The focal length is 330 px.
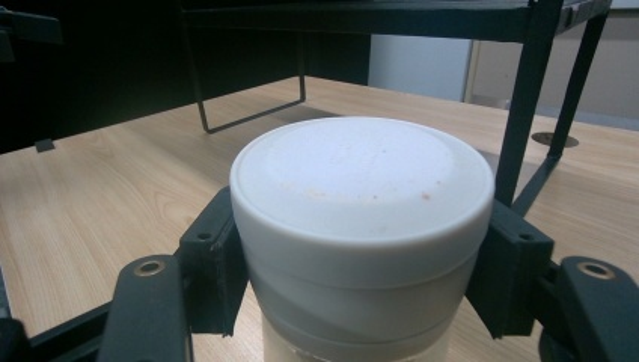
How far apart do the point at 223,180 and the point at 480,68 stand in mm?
1429

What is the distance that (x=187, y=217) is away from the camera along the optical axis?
0.324m

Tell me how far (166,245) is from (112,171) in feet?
0.708

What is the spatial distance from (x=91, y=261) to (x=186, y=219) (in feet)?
0.274

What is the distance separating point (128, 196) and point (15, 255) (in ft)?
0.355

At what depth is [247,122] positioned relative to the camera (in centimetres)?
57.6

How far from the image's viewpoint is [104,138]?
550 mm

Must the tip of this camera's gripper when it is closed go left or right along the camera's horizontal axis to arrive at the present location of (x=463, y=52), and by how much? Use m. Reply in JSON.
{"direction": "right", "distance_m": 0.655}

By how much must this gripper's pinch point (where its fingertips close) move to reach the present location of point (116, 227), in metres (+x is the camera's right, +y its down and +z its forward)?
(-0.206, 0.038, 0.205)

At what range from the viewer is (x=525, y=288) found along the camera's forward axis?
0.240 feet

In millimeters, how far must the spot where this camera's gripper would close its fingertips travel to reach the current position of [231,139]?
427

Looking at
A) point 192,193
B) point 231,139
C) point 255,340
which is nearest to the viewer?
point 255,340

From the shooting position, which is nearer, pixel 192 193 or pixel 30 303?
pixel 30 303

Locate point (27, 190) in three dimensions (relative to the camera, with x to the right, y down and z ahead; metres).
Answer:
(-0.355, 0.012, 0.397)

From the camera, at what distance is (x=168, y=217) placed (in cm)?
32.6

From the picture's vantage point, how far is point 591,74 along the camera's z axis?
3.853 feet

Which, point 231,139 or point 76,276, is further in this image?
point 231,139

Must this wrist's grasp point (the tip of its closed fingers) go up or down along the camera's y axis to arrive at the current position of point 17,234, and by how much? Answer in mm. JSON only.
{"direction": "down", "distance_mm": 45}

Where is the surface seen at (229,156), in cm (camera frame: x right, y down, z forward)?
(-12.3, -3.4, 45.4)

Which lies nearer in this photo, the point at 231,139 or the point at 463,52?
the point at 231,139

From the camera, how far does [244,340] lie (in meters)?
0.201

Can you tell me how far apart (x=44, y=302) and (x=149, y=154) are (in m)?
0.272

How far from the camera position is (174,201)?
0.357 metres

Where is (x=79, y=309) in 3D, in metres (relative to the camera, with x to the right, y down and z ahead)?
(-0.170, 0.091, 0.230)

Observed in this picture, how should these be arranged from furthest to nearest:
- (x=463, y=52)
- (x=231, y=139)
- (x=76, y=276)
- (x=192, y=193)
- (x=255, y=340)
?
(x=463, y=52) > (x=231, y=139) > (x=192, y=193) > (x=76, y=276) > (x=255, y=340)

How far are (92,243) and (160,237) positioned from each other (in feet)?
0.201

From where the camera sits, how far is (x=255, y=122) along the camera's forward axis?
57.3 centimetres
